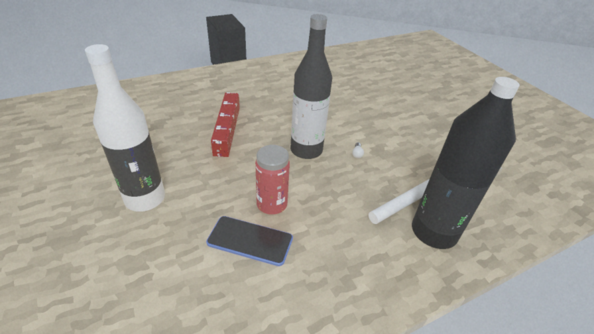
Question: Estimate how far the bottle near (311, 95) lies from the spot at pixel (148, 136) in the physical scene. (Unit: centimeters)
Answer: 30.8 cm

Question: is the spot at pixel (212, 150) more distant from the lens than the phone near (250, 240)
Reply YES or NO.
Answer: YES

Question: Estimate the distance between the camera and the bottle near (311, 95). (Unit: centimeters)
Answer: 71.5 cm

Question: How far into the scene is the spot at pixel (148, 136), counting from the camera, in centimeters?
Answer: 62.1 cm

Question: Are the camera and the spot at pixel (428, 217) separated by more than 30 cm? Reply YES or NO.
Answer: YES

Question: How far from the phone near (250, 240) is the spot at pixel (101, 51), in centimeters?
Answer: 37.1 cm

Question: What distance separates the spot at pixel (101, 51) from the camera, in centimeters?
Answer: 50.9 cm

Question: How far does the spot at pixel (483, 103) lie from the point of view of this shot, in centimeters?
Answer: 50.5 cm

